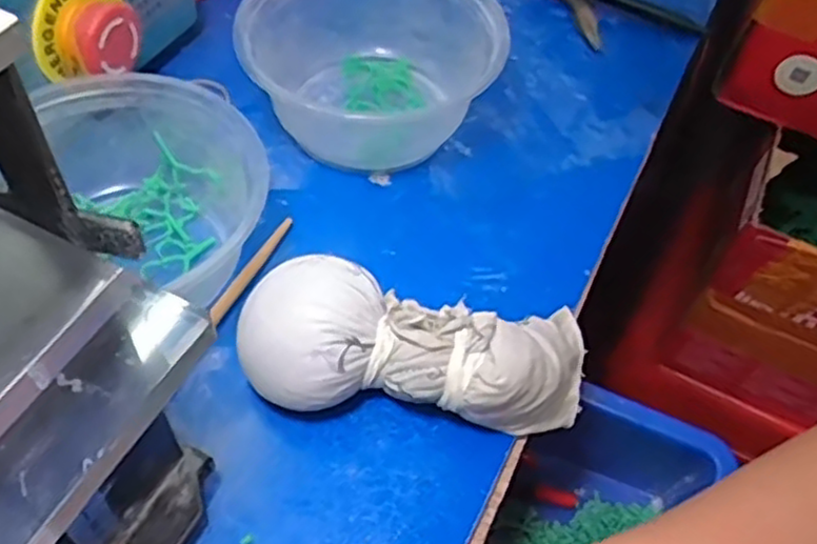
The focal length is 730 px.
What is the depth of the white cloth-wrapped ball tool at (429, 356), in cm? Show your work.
Opposite edges: (237, 325), (583, 363)
Real span parallel to the image plane ≈ 14.8 cm
Apparent span = √((583 − 237)² + (363 − 325)²) = 348 px
Distance = focal length × real span ÷ apparent span = 730 × 14.8 ÷ 348 = 31.0 cm
